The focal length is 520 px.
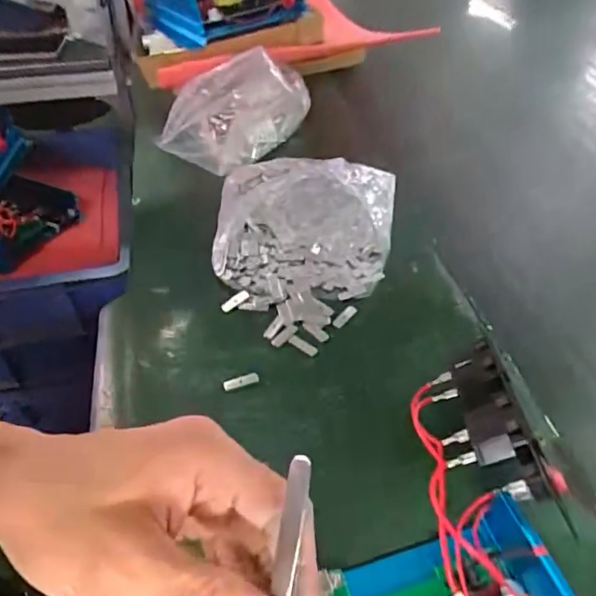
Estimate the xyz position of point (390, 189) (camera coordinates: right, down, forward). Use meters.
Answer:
(0.098, -0.116, 0.555)

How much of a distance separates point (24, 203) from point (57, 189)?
0.049 metres

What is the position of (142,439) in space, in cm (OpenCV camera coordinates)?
(-5.9, 5.4, 19.8)

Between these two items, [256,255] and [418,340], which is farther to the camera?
[256,255]

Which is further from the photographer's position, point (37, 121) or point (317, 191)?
point (37, 121)

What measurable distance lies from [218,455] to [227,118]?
1.636 feet

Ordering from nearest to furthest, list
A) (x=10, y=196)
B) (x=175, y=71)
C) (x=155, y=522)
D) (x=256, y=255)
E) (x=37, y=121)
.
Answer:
(x=155, y=522)
(x=256, y=255)
(x=175, y=71)
(x=10, y=196)
(x=37, y=121)

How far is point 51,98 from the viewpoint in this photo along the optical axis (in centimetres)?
82.1

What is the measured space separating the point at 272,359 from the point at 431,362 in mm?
117

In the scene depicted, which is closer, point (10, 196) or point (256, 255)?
point (256, 255)

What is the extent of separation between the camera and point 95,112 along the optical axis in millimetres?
852

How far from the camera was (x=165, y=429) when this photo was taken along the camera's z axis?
0.655ft

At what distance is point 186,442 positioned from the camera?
0.639 feet

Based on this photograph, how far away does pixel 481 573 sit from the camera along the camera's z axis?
268 millimetres

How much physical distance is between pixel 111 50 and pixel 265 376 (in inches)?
25.49

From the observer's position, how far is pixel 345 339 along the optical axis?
0.408m

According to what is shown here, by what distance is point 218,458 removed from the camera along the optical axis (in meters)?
0.194

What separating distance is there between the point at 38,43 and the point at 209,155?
48.9 cm

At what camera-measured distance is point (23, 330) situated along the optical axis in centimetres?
65.8

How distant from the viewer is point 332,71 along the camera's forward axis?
75.9 centimetres

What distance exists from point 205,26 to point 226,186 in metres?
0.196

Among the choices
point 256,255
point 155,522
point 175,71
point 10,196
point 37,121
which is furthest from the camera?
point 37,121

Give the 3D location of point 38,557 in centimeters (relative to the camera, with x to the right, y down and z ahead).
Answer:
(-8.8, 8.8, 17.7)
